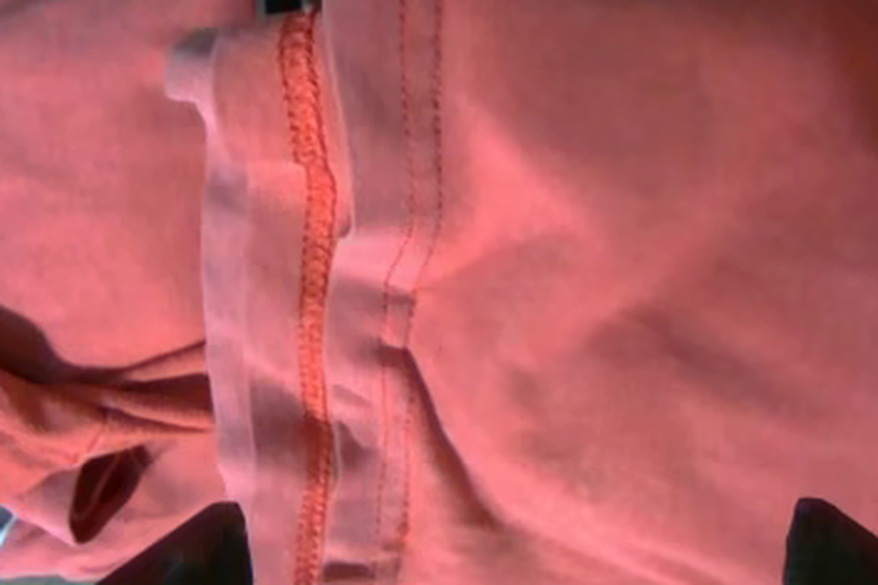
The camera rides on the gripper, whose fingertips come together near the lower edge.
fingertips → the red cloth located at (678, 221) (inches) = 3.0
